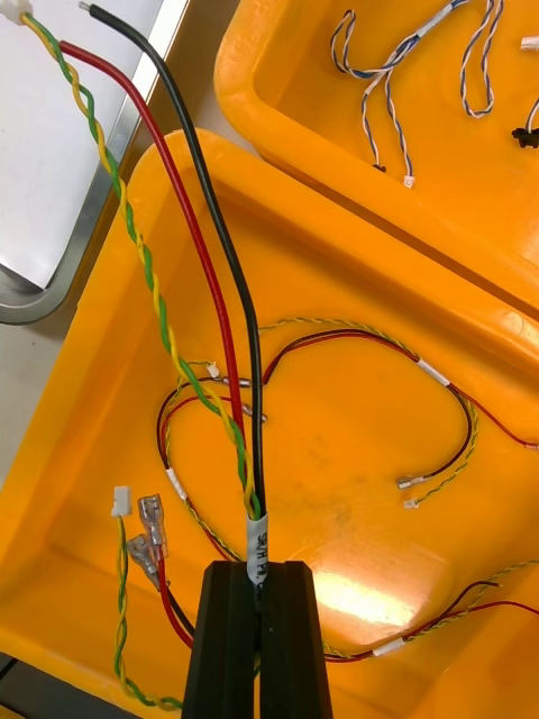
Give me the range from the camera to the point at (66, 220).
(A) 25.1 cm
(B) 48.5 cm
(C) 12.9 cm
A
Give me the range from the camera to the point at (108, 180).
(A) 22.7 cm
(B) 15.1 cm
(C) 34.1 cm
A
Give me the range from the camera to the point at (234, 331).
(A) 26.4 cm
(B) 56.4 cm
A
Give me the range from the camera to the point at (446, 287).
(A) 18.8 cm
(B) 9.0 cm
A
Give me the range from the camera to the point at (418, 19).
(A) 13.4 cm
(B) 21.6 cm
B
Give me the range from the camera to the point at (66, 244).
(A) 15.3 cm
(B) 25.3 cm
B
